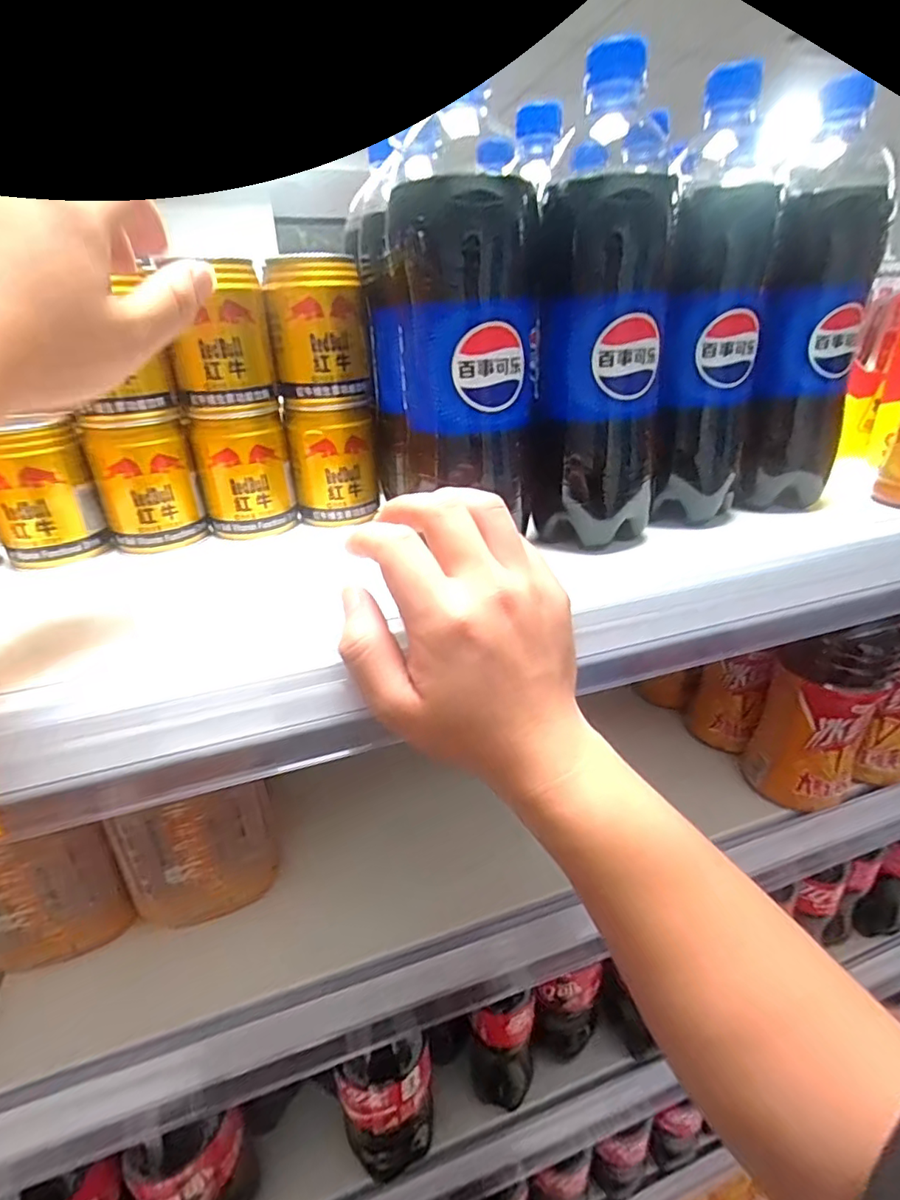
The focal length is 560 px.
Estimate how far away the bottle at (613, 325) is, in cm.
33.6
